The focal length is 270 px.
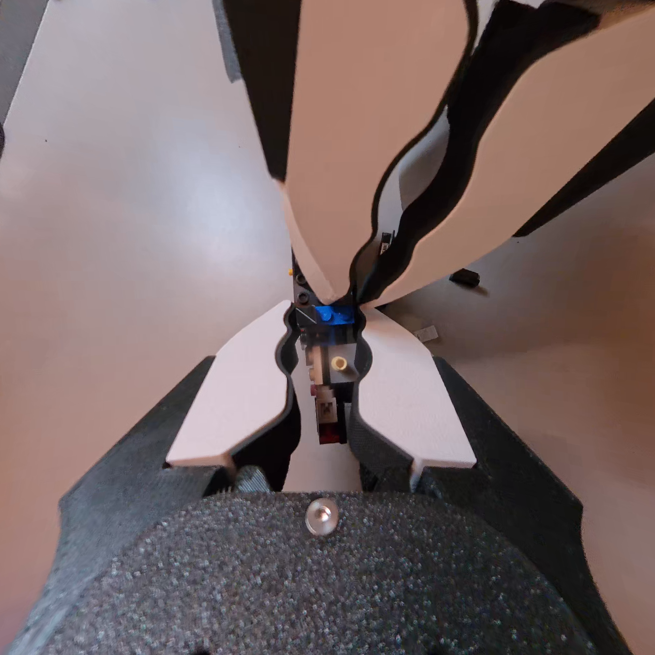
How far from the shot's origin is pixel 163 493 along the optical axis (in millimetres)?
55

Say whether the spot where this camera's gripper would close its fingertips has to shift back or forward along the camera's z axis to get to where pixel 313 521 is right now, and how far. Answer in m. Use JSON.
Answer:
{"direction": "back", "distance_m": 0.093}

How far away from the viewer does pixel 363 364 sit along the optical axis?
9.8cm

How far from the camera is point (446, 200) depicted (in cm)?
7.0

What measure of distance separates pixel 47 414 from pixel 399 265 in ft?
0.864

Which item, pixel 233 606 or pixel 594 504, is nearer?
pixel 233 606

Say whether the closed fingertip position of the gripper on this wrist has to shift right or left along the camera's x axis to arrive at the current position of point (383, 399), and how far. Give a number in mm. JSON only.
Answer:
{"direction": "right", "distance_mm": 17}

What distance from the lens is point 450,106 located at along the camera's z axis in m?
0.065

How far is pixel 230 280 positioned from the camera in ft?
0.636

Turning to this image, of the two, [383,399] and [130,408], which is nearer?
[383,399]

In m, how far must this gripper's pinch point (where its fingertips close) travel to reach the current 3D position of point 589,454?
0.177

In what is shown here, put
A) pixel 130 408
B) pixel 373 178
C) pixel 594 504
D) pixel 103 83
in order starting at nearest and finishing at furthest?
1. pixel 373 178
2. pixel 594 504
3. pixel 130 408
4. pixel 103 83

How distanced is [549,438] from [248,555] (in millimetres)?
190

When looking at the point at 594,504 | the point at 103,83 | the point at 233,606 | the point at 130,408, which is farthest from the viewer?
the point at 103,83

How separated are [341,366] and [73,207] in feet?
0.816

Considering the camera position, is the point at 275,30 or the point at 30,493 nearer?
the point at 275,30

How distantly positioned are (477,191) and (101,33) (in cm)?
34.1

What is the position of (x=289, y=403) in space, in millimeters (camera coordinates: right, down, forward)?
(-11, 21, 76)

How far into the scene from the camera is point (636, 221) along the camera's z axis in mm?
170

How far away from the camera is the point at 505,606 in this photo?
0.131 feet

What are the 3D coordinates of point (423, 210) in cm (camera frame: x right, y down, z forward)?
(2.7, -3.3, 7.7)

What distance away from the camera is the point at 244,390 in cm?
7.9

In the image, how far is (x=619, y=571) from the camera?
0.154 meters

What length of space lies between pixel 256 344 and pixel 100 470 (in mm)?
52

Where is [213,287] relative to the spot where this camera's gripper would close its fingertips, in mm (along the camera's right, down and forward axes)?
(-80, -19, 51)

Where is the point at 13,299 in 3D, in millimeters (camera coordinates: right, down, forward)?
(-239, -21, 209)

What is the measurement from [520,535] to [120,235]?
0.268 meters
